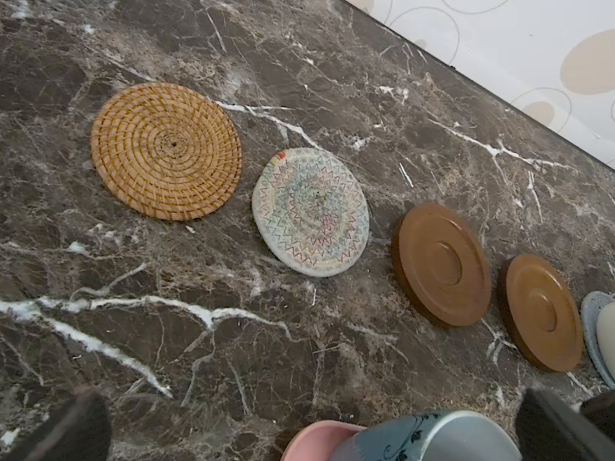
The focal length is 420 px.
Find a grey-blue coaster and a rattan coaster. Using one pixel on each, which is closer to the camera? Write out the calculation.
Grey-blue coaster: at (598, 300), depth ≈ 48.3 cm
Rattan coaster: at (165, 140), depth ≈ 30.5 cm
Depths: 30.5 < 48.3
Closer: rattan coaster
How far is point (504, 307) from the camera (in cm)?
40.2
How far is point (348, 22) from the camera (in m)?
0.484
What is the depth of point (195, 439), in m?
0.242
